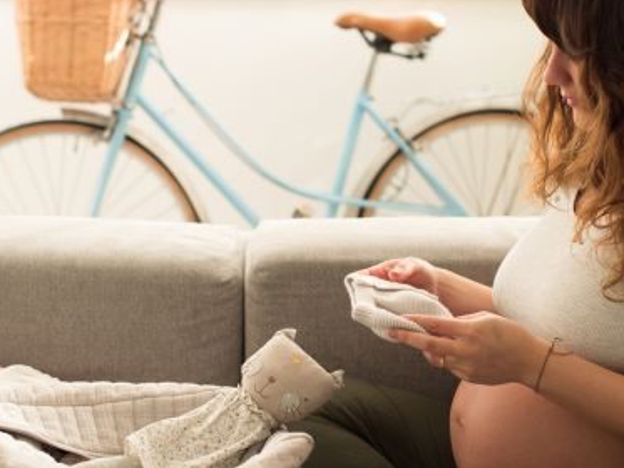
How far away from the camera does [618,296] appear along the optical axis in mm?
1226

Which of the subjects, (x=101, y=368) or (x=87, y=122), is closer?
(x=101, y=368)

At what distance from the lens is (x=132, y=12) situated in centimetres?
264

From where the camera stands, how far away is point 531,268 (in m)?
1.36

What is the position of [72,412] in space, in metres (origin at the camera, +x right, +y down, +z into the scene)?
(-0.27, 0.20, 1.39)

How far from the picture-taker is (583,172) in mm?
1279

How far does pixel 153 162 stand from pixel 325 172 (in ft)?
1.86

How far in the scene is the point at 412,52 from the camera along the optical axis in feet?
9.07

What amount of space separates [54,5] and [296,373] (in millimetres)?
1439

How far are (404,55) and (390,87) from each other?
0.36m

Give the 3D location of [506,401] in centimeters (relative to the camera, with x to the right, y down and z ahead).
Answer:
(21, 18, 133)

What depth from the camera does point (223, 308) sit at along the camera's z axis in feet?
5.49

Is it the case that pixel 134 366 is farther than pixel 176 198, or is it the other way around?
pixel 176 198

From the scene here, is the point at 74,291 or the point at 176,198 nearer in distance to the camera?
the point at 74,291

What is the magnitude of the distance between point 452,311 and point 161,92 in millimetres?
1749

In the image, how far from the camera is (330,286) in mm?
1638

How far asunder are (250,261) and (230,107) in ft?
4.91

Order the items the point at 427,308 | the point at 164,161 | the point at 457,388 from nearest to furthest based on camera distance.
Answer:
the point at 427,308
the point at 457,388
the point at 164,161

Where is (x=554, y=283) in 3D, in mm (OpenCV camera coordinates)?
(255, 52, 1290)

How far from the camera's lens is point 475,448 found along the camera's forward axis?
1.36 meters

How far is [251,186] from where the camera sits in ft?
10.5

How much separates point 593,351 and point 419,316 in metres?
0.18

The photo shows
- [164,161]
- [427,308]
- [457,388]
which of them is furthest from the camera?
[164,161]
